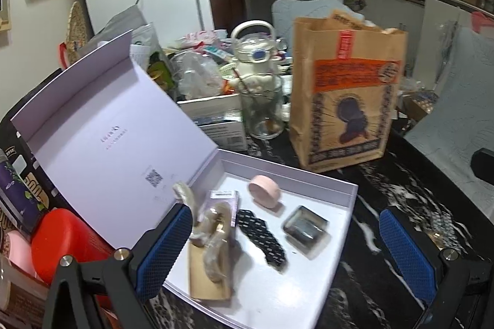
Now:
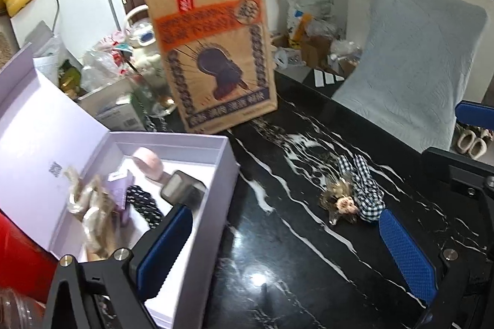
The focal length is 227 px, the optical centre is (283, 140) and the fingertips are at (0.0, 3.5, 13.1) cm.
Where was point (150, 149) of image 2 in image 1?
[271, 178]
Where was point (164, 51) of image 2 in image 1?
[313, 93]
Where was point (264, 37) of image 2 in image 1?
[393, 96]
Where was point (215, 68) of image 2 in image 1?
[348, 116]
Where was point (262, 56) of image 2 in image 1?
[387, 112]
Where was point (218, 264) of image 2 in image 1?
[329, 293]
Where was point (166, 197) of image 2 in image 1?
[289, 230]
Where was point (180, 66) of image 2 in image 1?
[321, 109]
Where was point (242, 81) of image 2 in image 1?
[365, 131]
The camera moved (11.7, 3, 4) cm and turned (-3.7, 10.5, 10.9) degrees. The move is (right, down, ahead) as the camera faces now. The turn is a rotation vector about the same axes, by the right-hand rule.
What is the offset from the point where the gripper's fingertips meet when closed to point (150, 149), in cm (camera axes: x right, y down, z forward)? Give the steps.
Match in image 1: (271, 178)
Lens distortion: too large to triangulate
Depth ≈ 30.2 cm
Right of the camera ≈ -20.1 cm
Down from the camera ≈ 1.4 cm
From the fingertips = (right, down, depth) - fingertips = (-20.1, 1.4, 30.2) - (0.0, 3.5, 13.1) = (-20.1, -2.1, 17.1) cm
Would closing now pinch that exact spot? no
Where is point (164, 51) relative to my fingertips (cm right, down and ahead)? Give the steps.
Match in image 1: (313, 93)
Lens distortion: too large to triangulate
Depth ≈ 23.2 cm
Right of the camera ≈ -14.4 cm
Down from the camera ≈ -10.8 cm
From the fingertips = (right, down, depth) - fingertips = (-14.4, -10.8, 23.2) - (0.0, 3.5, 13.1) = (-14.4, -14.3, 10.1) cm
Would closing now pinch that exact spot? no
